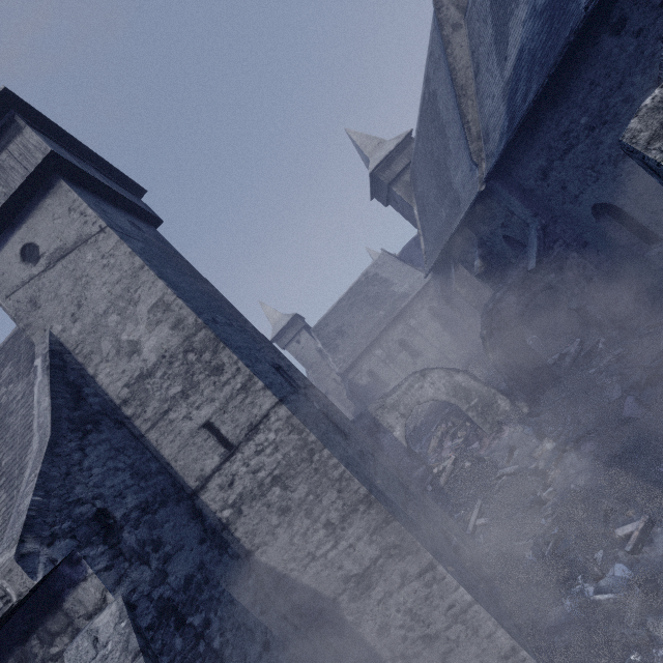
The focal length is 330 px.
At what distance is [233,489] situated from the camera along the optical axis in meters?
6.50

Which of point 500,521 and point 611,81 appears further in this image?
point 500,521

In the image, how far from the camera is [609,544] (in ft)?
20.9

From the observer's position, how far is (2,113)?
7.24 m

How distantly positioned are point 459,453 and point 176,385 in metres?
12.3

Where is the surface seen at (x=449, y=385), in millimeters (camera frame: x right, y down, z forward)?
(5007, 2316, 14117)

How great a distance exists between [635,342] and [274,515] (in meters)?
11.4

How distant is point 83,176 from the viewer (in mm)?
7988

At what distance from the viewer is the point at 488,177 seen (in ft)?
38.3

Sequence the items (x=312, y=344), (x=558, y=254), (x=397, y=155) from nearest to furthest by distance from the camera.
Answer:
(x=558, y=254)
(x=397, y=155)
(x=312, y=344)

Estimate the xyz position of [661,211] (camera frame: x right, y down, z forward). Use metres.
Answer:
(8.28, -3.00, 8.32)

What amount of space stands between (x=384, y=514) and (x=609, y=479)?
16.8ft

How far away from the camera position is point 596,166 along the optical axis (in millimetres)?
8648

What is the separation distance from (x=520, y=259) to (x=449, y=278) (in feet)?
34.7

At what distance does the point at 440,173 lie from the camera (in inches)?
658

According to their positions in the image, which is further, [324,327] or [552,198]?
[324,327]

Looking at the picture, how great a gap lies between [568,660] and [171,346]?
8.85m

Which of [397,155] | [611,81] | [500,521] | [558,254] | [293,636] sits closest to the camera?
[293,636]

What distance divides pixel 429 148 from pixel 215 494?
62.1ft

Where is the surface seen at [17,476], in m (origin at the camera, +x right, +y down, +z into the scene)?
(-5.39, 2.48, 5.69)

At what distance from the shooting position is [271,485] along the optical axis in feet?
21.0

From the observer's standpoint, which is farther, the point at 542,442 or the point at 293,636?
the point at 542,442

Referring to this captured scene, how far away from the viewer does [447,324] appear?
32.6 meters
